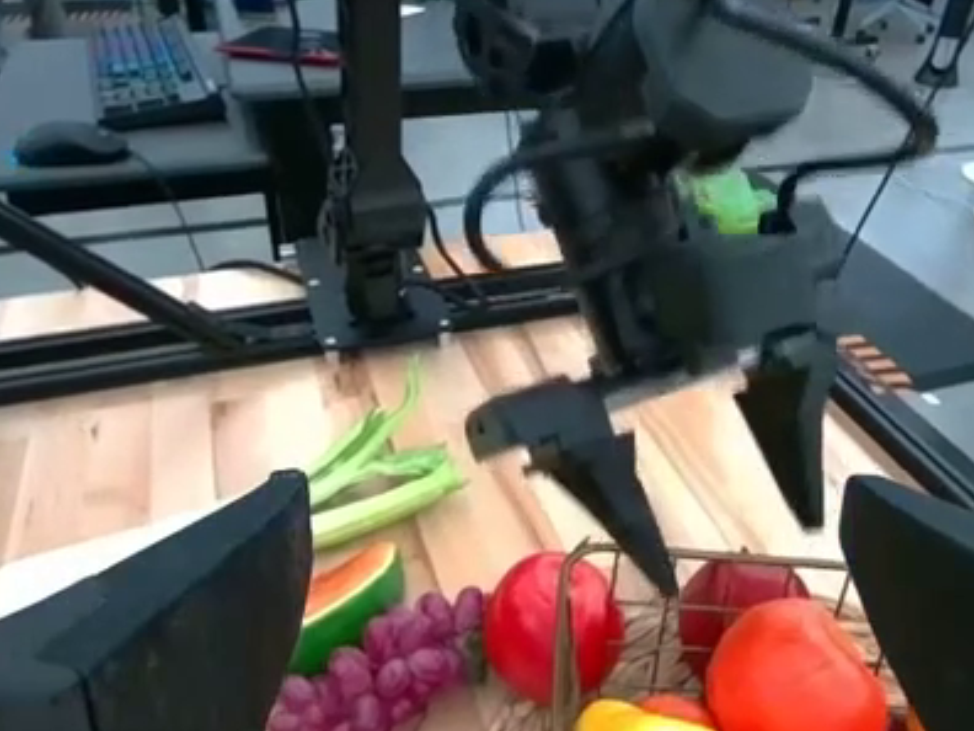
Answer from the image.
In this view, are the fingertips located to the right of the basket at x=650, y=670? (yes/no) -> No.
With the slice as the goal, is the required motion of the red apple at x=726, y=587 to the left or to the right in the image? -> Left.
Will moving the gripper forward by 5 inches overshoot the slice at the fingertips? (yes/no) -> No.
